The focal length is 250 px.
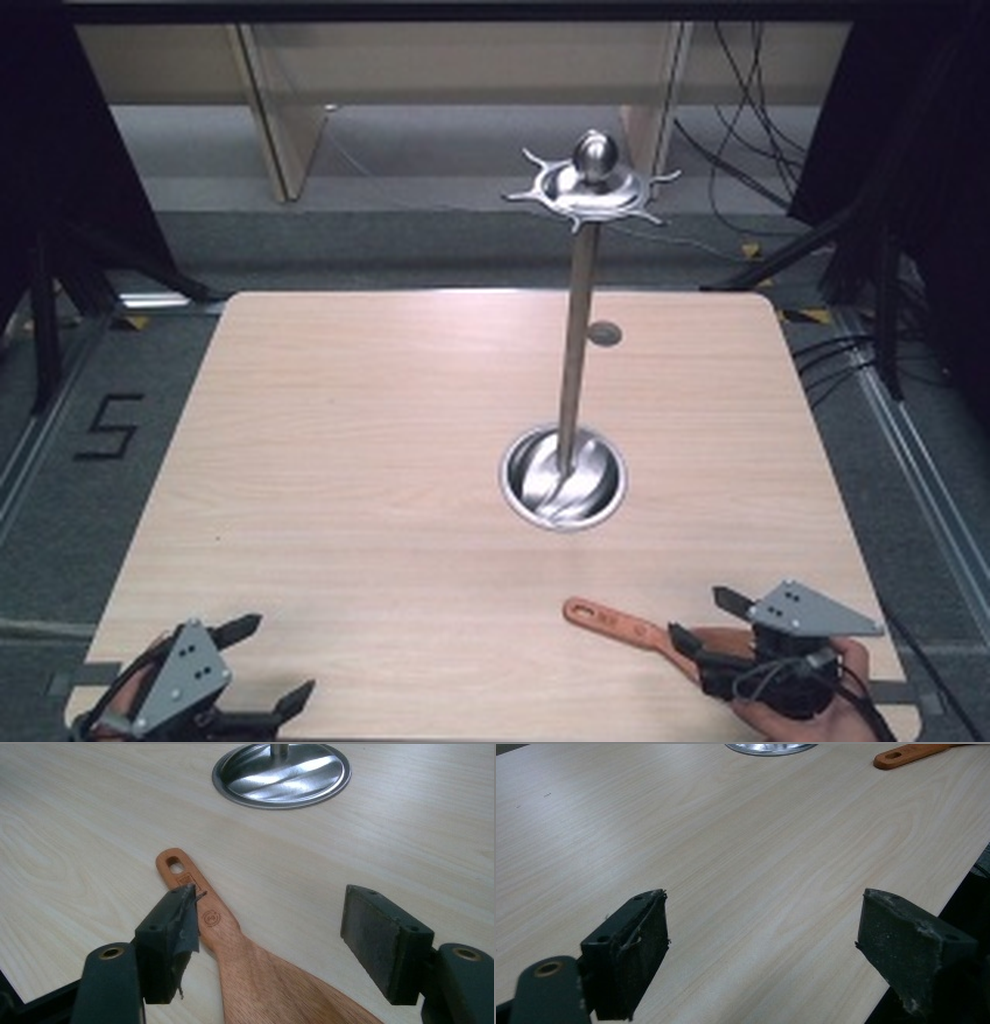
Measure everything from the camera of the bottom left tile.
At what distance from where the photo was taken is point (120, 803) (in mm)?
262

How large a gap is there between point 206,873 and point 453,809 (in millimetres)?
214

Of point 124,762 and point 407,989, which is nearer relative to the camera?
point 407,989

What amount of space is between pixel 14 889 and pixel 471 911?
0.324 metres

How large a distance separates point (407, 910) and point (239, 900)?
107 mm

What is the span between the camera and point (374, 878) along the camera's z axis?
17.5cm

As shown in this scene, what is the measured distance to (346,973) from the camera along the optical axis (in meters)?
0.137

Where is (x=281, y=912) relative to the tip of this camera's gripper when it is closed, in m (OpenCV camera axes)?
(0.014, 0.012, 0.052)

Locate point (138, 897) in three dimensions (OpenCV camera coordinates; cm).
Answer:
(-7.8, 1.0, 18.2)

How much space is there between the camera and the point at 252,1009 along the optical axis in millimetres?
122

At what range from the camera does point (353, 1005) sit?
0.398 feet

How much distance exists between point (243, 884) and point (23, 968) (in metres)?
0.147

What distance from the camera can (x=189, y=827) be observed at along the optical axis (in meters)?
0.227

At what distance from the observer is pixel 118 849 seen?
21.7cm

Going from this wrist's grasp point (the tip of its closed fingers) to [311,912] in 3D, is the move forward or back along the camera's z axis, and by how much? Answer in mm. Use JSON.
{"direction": "forward", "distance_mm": 50}

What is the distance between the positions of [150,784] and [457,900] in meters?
0.296

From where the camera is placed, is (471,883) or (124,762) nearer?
(471,883)

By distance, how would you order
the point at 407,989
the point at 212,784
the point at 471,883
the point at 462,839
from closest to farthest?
the point at 407,989, the point at 471,883, the point at 462,839, the point at 212,784

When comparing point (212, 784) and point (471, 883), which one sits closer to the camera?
point (471, 883)

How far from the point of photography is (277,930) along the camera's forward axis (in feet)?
0.515

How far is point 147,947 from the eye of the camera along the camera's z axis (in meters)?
0.066

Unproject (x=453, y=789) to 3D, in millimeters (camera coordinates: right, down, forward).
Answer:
(190, -86, 231)

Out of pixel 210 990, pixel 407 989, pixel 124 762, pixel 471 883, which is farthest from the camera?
pixel 124 762

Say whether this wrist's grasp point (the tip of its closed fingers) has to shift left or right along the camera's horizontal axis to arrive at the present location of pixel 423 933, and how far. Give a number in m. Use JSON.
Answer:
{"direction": "right", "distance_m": 0.037}

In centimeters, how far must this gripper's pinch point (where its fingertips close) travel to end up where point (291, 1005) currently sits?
5.5

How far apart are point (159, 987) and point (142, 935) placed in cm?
1.5

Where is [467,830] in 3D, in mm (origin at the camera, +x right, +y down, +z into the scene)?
(174, -41, 197)
